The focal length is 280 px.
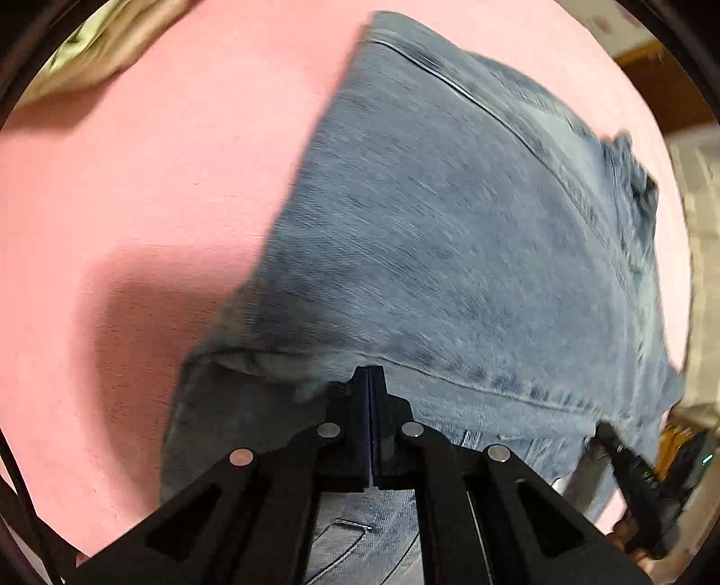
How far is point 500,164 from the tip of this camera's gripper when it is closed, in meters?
0.153

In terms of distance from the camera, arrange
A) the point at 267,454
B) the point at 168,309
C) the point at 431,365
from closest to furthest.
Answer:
the point at 267,454, the point at 168,309, the point at 431,365

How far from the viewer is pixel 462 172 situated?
0.130 m

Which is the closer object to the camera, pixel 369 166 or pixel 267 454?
pixel 267 454

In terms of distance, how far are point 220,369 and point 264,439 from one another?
0.032 meters

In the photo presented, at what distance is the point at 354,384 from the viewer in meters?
0.096

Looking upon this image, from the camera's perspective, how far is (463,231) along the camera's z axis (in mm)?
128

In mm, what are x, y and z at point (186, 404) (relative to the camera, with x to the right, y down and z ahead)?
(-68, 39, 89)

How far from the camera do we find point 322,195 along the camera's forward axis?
0.108 meters

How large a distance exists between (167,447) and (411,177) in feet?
0.542

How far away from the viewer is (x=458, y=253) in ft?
0.414

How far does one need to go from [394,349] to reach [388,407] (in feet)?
0.119

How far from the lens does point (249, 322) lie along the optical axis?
100mm

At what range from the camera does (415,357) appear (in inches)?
4.73

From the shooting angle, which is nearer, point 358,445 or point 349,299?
point 358,445

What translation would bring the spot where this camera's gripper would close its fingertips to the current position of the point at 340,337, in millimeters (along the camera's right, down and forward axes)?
(-7, -22, -20)

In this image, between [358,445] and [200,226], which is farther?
[200,226]

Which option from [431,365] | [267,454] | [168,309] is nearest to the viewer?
[267,454]

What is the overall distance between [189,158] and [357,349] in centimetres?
11.0

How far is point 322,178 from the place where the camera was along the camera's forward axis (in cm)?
10.8

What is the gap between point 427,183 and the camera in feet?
0.405

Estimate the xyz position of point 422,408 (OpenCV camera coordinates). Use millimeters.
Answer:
(30, 47, 119)

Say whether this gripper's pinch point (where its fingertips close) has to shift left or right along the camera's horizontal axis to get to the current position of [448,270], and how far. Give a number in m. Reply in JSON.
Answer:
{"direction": "right", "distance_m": 0.042}

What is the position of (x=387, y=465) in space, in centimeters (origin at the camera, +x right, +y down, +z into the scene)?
(0.7, 4.0, 6.1)

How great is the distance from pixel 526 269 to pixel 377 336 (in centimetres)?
10.5

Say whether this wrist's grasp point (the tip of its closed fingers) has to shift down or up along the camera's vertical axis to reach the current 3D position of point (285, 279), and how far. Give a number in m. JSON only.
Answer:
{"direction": "up", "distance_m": 0.045}

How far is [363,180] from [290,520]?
0.402ft
